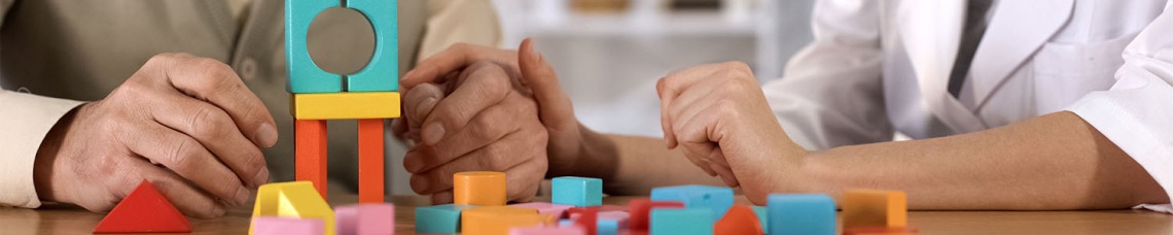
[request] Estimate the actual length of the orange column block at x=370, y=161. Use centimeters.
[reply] 4.7
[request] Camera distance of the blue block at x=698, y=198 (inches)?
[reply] 37.2
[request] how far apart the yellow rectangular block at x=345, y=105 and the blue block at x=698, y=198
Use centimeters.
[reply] 20.0
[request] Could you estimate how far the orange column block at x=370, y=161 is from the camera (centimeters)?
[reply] 100.0
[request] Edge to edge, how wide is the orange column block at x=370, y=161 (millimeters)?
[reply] 13
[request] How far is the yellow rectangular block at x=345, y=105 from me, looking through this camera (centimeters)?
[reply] 97.3
